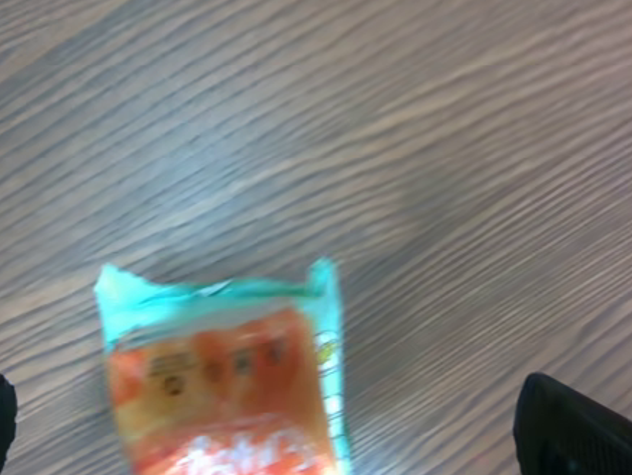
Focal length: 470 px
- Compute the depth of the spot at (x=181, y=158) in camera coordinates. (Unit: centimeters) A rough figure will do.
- 25 cm
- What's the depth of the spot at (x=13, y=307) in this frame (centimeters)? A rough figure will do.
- 22 cm
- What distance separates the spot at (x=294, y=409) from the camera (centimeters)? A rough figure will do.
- 12 cm
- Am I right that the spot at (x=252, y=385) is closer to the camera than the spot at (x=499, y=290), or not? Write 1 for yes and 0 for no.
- 1
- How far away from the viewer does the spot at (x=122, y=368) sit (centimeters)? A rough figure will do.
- 11 cm
